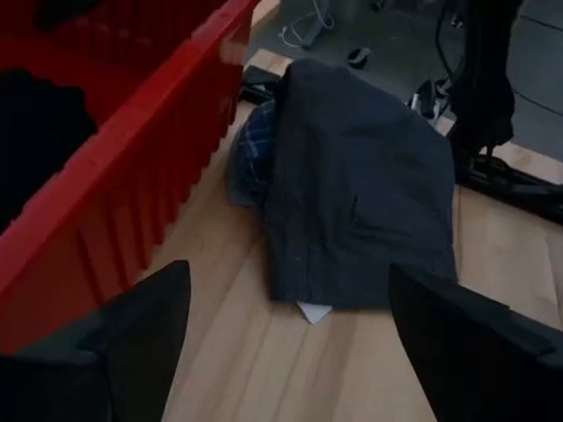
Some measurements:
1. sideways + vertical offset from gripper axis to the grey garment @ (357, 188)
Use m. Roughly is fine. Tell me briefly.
It's 0.09 m right and 0.06 m down.
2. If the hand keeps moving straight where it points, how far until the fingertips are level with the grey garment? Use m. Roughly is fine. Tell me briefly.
Roughly 0.29 m.
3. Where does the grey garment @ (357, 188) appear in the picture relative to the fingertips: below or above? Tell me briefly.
The grey garment @ (357, 188) appears above the fingertips in the picture.
